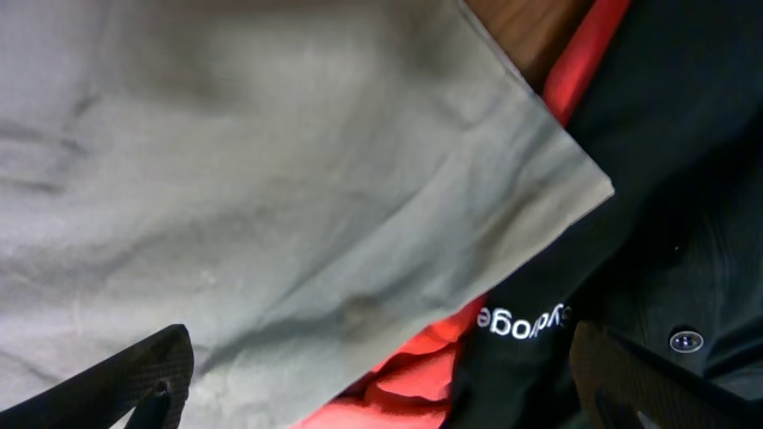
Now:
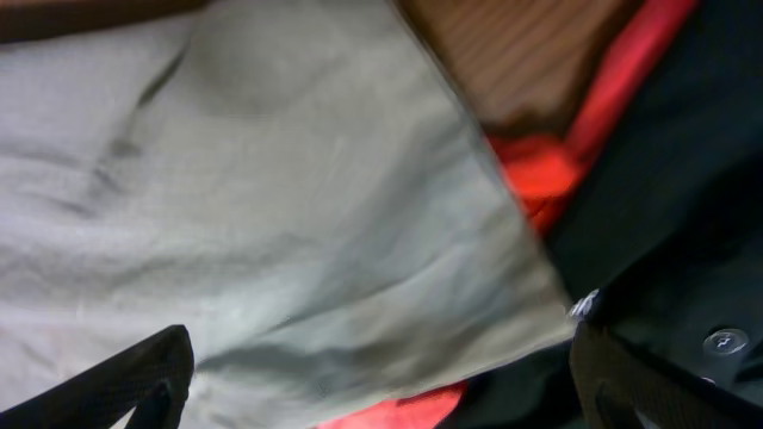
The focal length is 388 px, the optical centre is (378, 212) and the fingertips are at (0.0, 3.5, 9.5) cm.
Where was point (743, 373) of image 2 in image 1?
[709, 369]
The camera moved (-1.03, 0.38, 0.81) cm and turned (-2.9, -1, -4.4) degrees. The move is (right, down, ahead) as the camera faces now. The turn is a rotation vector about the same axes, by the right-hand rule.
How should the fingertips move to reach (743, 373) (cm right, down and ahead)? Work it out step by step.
In image 1: (709, 369)
Lens distortion: small
Corrected for the turn = (709, 369) rotated by (2.9, 1, 4.4) degrees = (702, 374)
Shift in x = 702 - 743 = -41 px
Pixels from centre = 702 - 378 = 324 px
Depth = (focal length * move right - pixels from centre * move ahead) / shift = (388 * (-1.03) - 324 * 0.81) / (-41) = (-399.64 - 262.44) / (-41) = -662.08 / (-41) = 16.1 cm
Right of the camera ~ 15.3 cm
Down from the camera ~ 6.7 cm
Offset = (right, down, depth) - fingertips = (15.3, 6.7, 16.1) - (0.0, 3.5, 9.5) = (15.3, 3.2, 6.6) cm
Between the fingers? no
